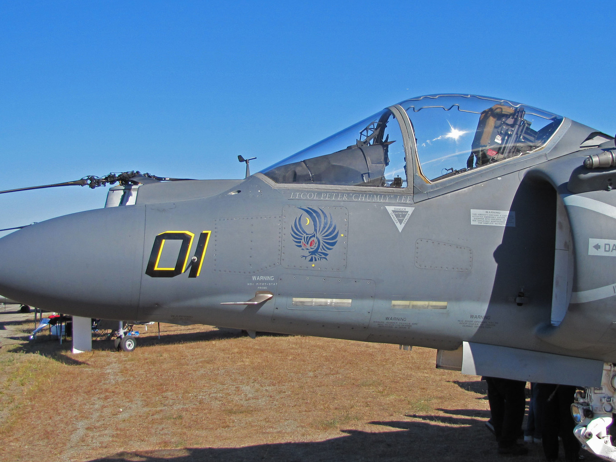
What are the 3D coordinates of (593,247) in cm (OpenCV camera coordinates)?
(222, 13, 465)

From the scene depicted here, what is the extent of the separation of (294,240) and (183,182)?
1.15 m

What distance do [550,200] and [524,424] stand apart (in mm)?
5171

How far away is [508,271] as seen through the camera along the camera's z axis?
16.8 feet

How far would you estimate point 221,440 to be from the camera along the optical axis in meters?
8.15

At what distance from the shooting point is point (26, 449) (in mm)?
8037

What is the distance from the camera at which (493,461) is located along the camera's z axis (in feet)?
22.7

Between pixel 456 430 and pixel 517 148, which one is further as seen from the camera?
pixel 456 430

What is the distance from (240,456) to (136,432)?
6.99 feet

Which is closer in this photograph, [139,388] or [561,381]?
[561,381]

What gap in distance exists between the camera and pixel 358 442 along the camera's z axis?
7860mm

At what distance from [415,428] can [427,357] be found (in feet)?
24.6

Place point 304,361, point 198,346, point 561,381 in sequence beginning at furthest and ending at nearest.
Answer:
point 198,346 > point 304,361 > point 561,381

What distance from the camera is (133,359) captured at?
51.5ft

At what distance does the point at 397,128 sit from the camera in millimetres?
5311

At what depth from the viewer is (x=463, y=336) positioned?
202 inches

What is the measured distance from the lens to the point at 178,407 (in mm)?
10283

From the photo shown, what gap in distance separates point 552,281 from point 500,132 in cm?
139

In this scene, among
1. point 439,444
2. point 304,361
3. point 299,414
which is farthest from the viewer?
point 304,361

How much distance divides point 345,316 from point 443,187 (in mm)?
1372

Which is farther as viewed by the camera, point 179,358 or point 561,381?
point 179,358

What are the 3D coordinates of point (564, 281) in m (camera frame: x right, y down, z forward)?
(2.11, 0.42, 4.92)

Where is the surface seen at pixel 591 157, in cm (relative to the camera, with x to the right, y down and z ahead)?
(215, -55, 455)
